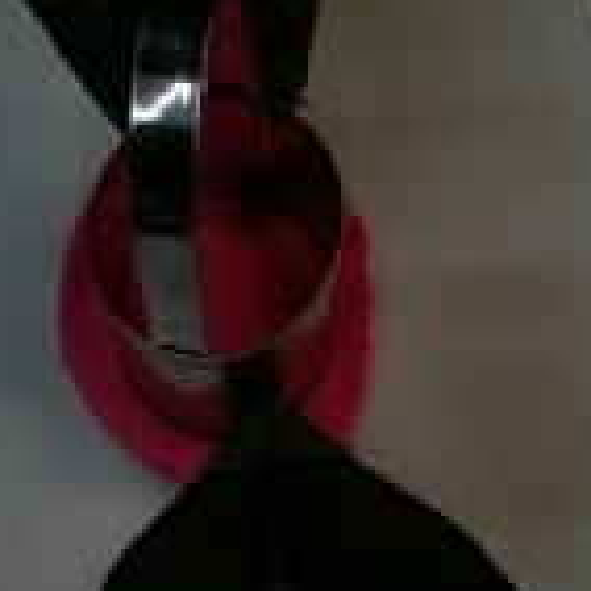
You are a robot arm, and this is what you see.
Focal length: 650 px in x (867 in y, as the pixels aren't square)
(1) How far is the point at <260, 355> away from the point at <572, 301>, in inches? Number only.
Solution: 3.0
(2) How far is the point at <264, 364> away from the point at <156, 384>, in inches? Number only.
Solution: 0.8
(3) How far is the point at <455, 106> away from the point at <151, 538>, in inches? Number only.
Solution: 4.5
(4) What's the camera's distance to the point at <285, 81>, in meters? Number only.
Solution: 0.114
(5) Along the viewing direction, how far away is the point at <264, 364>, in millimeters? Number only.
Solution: 108
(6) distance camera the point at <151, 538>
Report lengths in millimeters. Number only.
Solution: 92
